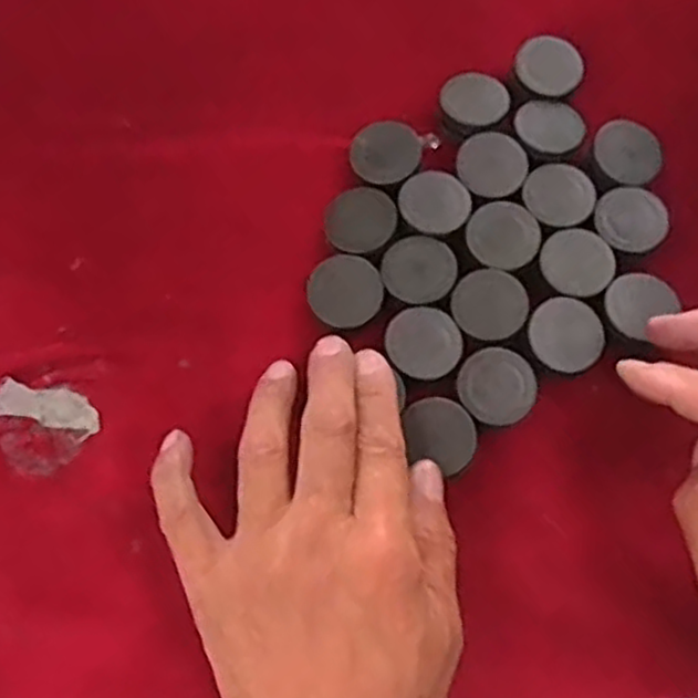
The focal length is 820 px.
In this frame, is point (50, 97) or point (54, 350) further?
point (50, 97)

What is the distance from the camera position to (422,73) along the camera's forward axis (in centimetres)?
40.4

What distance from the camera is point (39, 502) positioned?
34.6cm

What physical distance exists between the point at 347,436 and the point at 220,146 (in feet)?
0.572

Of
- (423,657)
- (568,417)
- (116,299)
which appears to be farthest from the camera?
(116,299)

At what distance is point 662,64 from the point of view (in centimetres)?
40.6

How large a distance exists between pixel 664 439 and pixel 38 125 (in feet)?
1.062

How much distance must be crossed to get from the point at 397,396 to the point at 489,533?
66 mm

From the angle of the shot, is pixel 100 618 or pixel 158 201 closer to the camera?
pixel 100 618

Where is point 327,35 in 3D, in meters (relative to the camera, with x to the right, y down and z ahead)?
(-0.011, -0.158, 0.410)

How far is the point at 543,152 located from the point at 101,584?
270mm

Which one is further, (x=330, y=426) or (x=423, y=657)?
(x=330, y=426)

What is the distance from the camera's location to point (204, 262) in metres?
0.383

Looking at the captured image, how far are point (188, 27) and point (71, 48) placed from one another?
0.195 ft

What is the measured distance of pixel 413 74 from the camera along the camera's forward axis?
40.4cm

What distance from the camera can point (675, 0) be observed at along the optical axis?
1.384ft

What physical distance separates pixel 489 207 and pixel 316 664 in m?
0.207

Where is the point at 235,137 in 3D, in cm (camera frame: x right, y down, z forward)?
(-5.6, -10.3, 39.9)

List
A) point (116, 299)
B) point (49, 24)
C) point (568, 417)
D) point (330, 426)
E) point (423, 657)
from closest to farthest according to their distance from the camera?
point (423, 657) < point (330, 426) < point (568, 417) < point (116, 299) < point (49, 24)

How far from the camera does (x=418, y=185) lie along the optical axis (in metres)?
0.369

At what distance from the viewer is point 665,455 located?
1.065 ft

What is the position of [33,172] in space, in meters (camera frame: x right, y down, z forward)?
(-0.151, -0.085, 0.395)

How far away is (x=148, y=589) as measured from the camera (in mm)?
332
